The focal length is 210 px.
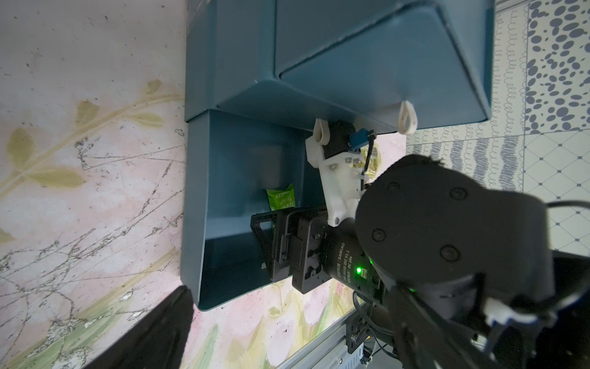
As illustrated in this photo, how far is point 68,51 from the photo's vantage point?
16.3cm

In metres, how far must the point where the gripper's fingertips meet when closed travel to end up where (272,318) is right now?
0.262

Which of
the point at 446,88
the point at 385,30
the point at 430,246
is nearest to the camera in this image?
the point at 385,30

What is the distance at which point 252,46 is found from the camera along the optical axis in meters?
0.116

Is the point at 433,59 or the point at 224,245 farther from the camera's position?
the point at 224,245

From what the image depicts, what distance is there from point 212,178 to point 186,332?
0.556 ft

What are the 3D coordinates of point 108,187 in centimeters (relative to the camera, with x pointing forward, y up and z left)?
(18.2, -0.6, 16.1)

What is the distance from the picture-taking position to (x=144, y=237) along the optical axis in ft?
0.659

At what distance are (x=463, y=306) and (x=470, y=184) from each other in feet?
0.176

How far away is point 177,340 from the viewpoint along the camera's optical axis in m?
0.084

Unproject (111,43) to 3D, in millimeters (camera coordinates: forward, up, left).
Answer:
(180, 111, 157)

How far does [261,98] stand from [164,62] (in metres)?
0.139

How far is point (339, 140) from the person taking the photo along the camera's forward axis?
0.195 m

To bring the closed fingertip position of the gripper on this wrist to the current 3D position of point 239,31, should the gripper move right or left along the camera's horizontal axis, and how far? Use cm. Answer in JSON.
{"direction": "left", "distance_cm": 3.2}

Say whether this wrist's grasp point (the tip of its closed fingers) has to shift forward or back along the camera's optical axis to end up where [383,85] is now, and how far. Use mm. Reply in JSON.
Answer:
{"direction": "forward", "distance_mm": 24}

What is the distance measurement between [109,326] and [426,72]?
299 millimetres

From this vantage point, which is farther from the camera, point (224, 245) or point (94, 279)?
point (224, 245)

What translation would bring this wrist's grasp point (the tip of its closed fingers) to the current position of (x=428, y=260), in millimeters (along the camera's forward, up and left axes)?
(1, 15, -64)

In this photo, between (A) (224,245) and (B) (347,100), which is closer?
(B) (347,100)

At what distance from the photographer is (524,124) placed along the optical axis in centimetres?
53.9

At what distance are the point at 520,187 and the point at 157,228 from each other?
807mm

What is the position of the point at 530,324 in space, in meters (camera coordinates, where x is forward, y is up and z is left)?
(0.077, -0.050, -0.089)

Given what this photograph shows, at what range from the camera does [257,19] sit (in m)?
0.113

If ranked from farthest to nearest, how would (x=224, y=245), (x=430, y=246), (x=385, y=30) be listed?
(x=224, y=245)
(x=430, y=246)
(x=385, y=30)

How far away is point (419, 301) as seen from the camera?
0.267 ft

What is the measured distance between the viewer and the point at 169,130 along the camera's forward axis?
21.2 cm
